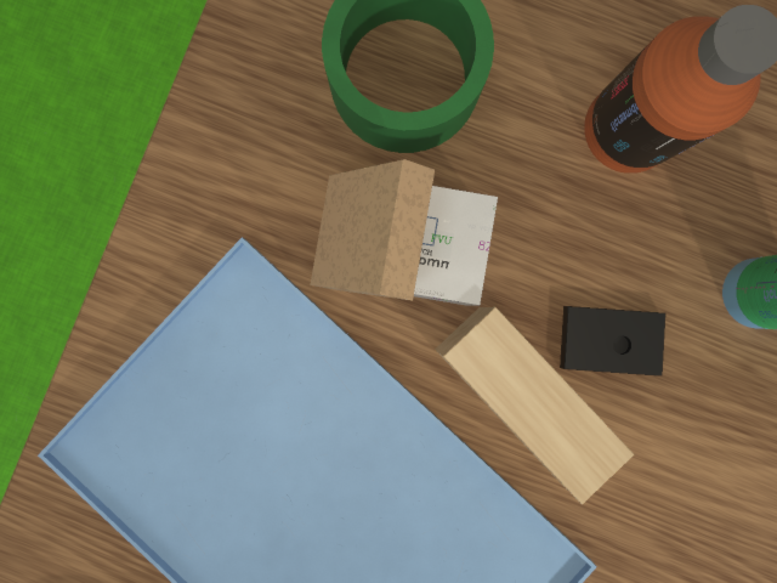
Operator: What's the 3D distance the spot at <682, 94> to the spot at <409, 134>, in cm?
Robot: about 13.9 centimetres
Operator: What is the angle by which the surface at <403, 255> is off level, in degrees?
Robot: about 33°
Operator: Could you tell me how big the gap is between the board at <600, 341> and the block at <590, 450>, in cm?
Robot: about 1.1 centimetres
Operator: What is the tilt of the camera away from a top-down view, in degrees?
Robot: about 2°
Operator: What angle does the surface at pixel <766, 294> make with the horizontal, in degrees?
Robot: about 90°
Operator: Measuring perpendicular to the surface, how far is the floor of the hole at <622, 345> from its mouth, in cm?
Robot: about 0.5 centimetres
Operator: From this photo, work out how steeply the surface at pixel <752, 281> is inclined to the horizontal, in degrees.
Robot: about 90°
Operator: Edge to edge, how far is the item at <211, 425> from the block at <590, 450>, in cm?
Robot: about 2.2 centimetres
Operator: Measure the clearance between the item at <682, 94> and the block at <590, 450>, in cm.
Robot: about 12.0 centimetres
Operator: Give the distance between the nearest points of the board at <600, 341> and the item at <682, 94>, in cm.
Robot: about 8.7 centimetres
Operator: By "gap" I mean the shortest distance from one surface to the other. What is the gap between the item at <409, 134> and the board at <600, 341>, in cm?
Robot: about 12.8 centimetres
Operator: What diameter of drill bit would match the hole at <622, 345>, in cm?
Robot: about 1.2 centimetres
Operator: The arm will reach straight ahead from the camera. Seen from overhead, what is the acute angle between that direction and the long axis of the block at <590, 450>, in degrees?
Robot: about 47°
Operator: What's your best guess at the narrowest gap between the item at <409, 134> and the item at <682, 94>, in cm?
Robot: about 6.9 centimetres
